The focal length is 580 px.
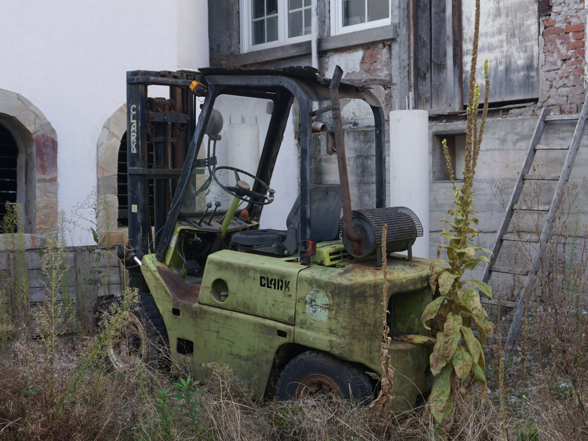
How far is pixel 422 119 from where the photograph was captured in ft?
20.2

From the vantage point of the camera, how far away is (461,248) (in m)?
3.33

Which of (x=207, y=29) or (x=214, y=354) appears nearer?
(x=214, y=354)

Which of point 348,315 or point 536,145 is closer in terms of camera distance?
point 348,315

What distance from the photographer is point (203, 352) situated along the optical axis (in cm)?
398

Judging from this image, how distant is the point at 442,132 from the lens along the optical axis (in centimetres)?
711

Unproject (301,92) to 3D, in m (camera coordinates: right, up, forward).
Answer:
(0.05, 0.79, 3.60)

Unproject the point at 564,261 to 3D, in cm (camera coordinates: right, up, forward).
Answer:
(239, -37, 518)

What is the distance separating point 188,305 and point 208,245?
0.72m

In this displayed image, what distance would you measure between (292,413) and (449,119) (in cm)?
478

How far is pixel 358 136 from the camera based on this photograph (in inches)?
304

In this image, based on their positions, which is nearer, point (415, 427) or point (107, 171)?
point (415, 427)

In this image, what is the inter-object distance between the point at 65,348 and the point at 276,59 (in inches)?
202

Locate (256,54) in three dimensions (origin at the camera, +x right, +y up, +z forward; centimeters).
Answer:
(-57, 252, 887)

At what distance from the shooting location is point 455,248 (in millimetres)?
3320

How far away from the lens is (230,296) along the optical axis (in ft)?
12.6

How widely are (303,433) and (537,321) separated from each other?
8.50 feet

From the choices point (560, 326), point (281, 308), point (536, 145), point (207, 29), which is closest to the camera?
point (281, 308)

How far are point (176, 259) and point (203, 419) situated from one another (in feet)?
4.85

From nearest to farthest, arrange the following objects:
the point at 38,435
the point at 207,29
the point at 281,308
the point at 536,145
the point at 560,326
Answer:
the point at 38,435
the point at 281,308
the point at 560,326
the point at 536,145
the point at 207,29

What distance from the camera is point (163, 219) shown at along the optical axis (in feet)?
16.2

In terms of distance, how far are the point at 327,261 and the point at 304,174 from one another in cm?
56

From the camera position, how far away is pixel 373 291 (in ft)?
11.1
